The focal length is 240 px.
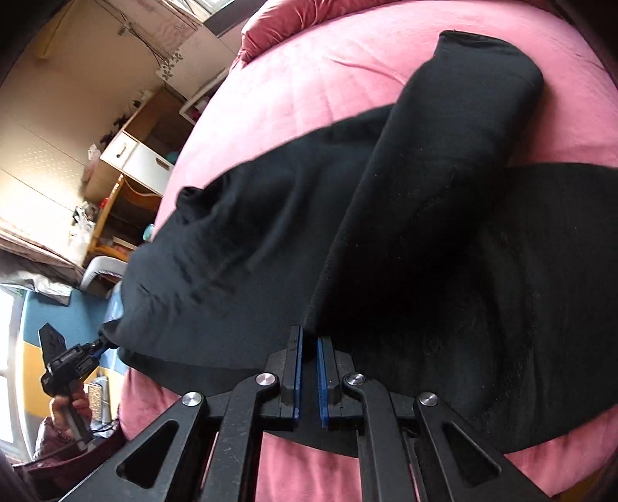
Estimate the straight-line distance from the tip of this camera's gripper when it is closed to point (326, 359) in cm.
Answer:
3.7

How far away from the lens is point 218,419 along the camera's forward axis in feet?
0.20

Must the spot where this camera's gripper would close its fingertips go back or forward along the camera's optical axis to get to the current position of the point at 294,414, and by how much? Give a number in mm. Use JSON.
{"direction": "back", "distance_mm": 64}

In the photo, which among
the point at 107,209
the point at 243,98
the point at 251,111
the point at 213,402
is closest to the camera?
the point at 213,402

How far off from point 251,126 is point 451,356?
13.82 inches

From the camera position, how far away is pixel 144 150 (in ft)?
3.75

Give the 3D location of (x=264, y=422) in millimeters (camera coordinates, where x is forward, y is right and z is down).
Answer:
(63, -14, 49)

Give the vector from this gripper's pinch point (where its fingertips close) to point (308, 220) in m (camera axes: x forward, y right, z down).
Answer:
(0.048, 0.000, -0.073)

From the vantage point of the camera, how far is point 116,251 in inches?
36.36

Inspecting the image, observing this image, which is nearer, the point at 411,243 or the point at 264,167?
the point at 411,243

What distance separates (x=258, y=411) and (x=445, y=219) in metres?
0.12

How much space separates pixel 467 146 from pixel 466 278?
7.7 centimetres

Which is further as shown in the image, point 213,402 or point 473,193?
point 473,193

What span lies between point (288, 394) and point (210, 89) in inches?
73.39

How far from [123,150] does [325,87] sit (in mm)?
1477

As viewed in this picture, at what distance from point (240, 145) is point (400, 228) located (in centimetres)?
26.4

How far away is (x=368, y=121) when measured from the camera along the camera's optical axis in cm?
17.4

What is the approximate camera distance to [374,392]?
69 mm

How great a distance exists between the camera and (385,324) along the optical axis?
0.13 metres

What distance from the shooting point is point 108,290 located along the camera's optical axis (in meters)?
1.03

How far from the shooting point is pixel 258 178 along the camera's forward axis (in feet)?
0.69

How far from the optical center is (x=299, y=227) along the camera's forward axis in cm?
17.9

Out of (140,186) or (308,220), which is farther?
(140,186)

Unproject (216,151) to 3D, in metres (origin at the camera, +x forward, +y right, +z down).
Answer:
(0.326, -0.145, -0.187)

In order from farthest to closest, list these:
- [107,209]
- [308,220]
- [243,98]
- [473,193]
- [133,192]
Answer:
[133,192], [107,209], [243,98], [308,220], [473,193]

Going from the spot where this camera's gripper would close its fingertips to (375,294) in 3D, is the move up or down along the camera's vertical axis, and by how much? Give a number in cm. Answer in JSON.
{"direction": "up", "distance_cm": 2.2}

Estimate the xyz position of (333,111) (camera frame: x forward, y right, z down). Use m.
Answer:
(0.203, 0.027, -0.161)
